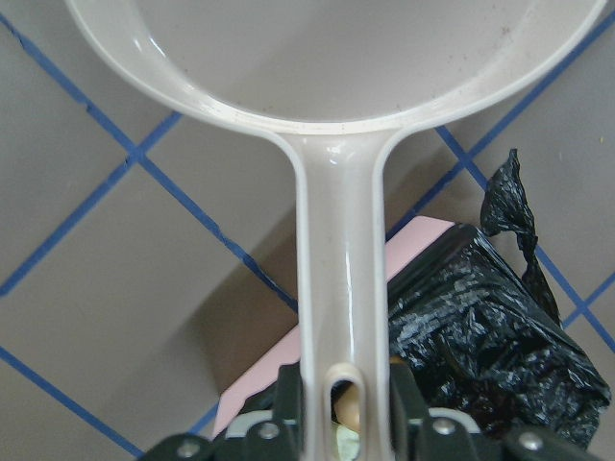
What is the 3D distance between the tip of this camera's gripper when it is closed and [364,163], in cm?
8.3

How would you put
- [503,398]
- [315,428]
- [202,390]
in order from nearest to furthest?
[315,428], [503,398], [202,390]

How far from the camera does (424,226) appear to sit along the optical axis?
1.323 ft

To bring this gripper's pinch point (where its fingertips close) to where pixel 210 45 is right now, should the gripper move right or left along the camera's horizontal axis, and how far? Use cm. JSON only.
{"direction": "left", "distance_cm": 5.8}

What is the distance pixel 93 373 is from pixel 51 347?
47 mm

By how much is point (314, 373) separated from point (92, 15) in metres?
0.16

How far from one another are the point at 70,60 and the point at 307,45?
0.27 meters

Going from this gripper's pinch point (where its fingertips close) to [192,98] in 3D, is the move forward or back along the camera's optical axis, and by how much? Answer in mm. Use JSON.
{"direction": "forward", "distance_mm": 30}

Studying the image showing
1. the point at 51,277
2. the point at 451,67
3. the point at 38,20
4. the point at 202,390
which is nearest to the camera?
the point at 451,67

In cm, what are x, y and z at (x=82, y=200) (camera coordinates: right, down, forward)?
(-20.7, -2.9, 40.8)

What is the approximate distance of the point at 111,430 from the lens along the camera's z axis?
1.493 ft

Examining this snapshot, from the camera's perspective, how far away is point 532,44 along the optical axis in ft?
0.59

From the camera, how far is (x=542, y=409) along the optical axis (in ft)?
1.10

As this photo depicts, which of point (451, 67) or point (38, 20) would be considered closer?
point (451, 67)

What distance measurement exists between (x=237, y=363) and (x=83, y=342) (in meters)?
0.15

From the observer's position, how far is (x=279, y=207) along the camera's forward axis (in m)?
0.43

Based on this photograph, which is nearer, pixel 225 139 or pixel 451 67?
pixel 451 67

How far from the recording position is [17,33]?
0.38 meters

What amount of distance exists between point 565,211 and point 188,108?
1.405ft

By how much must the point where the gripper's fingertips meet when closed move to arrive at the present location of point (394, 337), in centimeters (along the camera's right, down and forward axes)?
(5.0, 1.9, 16.4)

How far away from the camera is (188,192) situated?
0.42 metres

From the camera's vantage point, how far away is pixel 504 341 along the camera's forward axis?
33.0cm

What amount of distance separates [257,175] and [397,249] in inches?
5.80

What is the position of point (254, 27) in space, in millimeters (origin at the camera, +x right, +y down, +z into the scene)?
(-26, -97, 211)

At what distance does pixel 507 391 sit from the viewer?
0.33m

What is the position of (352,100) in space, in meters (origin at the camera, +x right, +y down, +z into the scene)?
(0.020, -0.062, 0.208)

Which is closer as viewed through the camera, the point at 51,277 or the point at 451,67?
the point at 451,67
